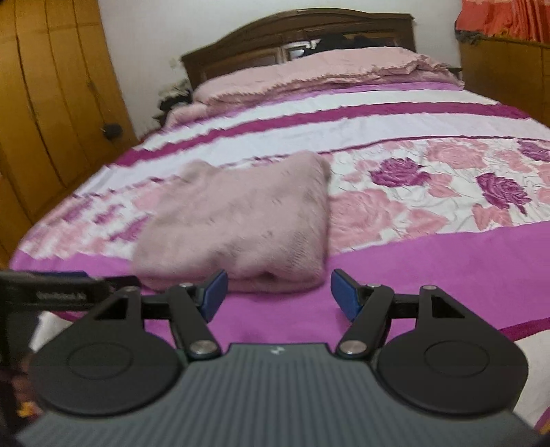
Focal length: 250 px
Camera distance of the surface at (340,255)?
About 9.2 in
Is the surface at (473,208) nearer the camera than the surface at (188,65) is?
Yes
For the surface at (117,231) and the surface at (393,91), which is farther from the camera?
The surface at (393,91)
